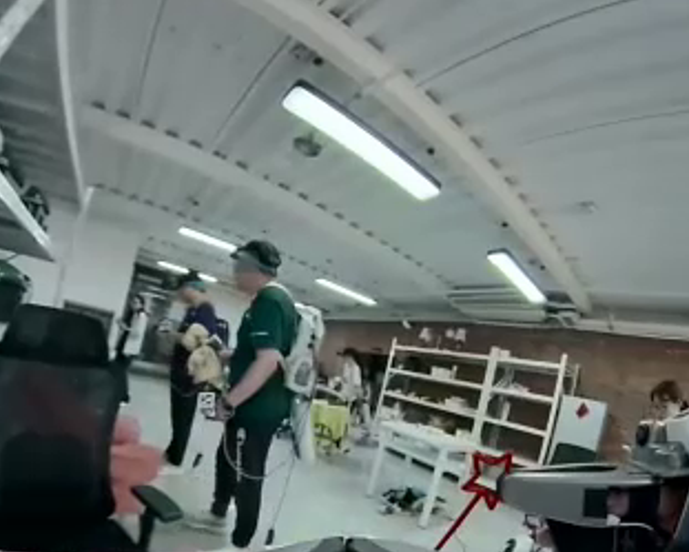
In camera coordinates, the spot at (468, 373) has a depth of 4.55 m.
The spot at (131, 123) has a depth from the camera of 2.86 m.
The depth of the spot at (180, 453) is 2.39 m.
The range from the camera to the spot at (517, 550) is 1.47 m.
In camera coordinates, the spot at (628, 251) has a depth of 2.70 m.
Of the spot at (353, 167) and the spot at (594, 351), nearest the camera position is the spot at (353, 167).
